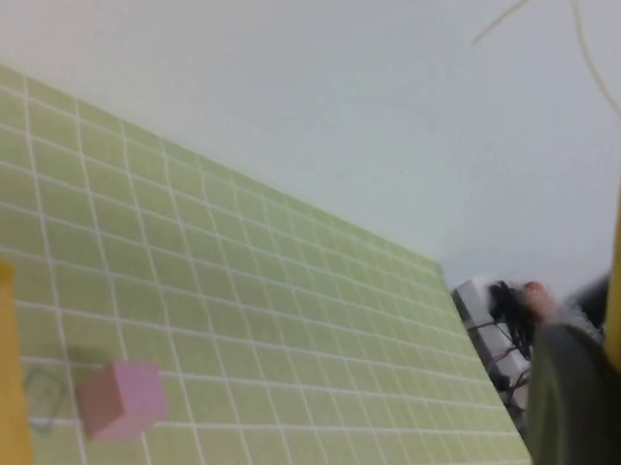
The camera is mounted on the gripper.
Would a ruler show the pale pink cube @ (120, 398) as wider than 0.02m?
yes
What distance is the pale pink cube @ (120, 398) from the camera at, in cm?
44.7cm
